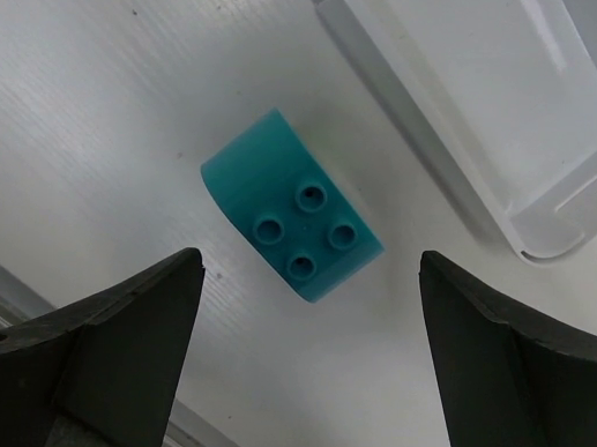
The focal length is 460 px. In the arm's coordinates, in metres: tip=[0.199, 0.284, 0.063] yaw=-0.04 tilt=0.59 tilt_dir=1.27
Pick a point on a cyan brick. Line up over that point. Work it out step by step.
Cyan brick: at (292, 223)
Going straight down, the gripper lands at: (308, 260)
Error right in the image ≈ -0.006 m
Error up in the image ≈ 0.016 m
Image right, in the arm's axes = (cos(yaw), sin(yaw)) = (cos(-0.04), sin(-0.04)) = (0.999, -0.040)
Image up, in the arm's axes = (-sin(yaw), cos(yaw)) = (0.040, 0.999)
Move = error right · image right + error up · image up = -0.006 · (0.999, -0.040) + 0.016 · (0.040, 0.999) = (-0.005, 0.016) m
Goal = tip + move = (0.199, 0.284) + (-0.005, 0.016) = (0.194, 0.300) m
Distance to move = √((-0.005)² + 0.016²) = 0.017 m
Already lined up (within 0.02 m)? 0.017 < 0.02, so yes
